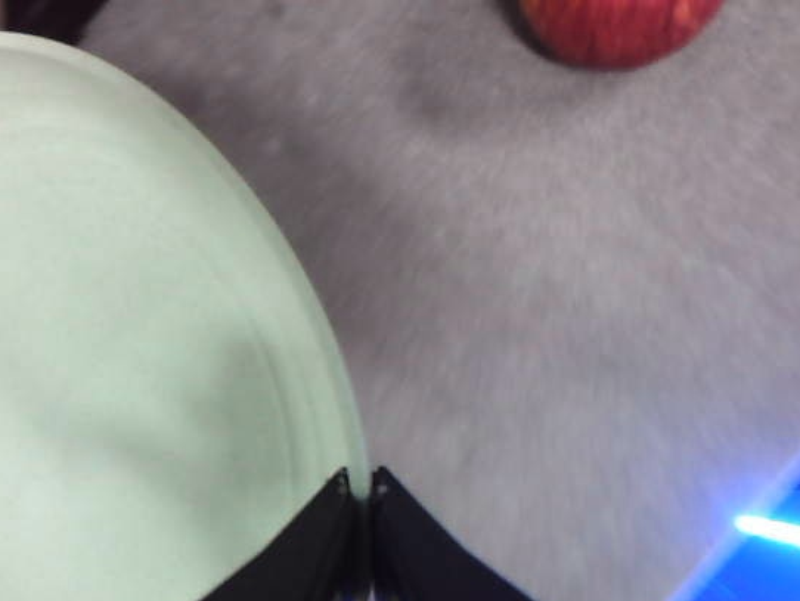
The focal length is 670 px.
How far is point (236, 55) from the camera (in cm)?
28.2
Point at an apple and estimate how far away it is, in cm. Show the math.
Position in the image: (589, 33)
Edge pixels: (535, 33), (697, 33)
Span in the image = 697 - 535 = 162 px
True span ≈ 5.3 cm
Distance from the camera = focal length × true span / span in the image = 670 × 5.3 / 162 = 21.9 cm
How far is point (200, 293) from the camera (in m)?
0.152
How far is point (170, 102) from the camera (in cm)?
28.5
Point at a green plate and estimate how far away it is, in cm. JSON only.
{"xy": [117, 395], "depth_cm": 16.7}
